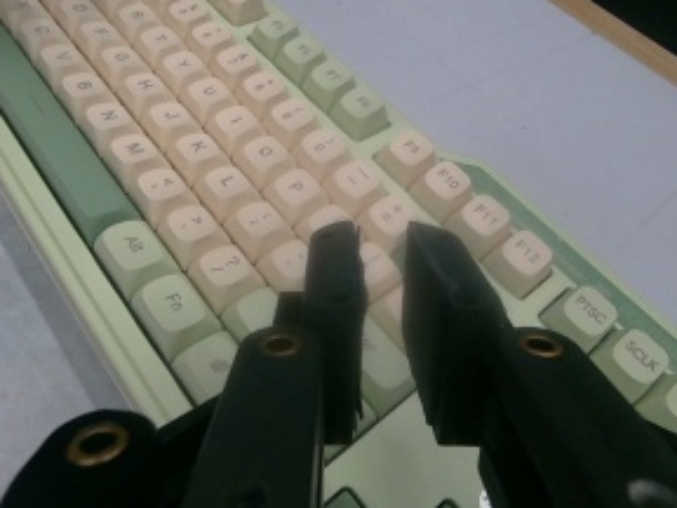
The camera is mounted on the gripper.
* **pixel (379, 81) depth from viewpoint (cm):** 28.0
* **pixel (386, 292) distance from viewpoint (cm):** 15.9
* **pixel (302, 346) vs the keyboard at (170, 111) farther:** keyboard at (170, 111)
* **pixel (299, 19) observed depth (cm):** 30.0
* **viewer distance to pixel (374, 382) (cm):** 14.1
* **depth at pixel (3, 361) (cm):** 15.3
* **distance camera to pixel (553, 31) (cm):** 35.9
